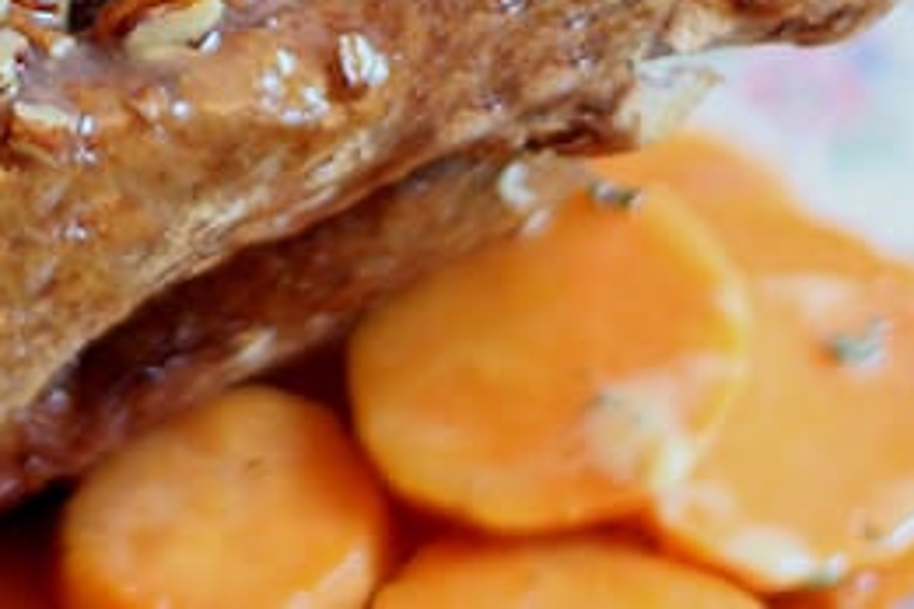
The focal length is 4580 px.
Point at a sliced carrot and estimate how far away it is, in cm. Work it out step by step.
Pixel: (555, 365)
Endpoints: (372, 456), (740, 278)
Apparent size = √((740 − 372)² + (456 − 278)²) = 409 px
Physical size ≈ 3.9 cm
Depth = focal length × physical size ÷ apparent size = 4580 × 3.9 ÷ 409 = 43.7 cm
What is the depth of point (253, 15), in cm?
40.0
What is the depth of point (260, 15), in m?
0.400
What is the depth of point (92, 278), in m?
0.391
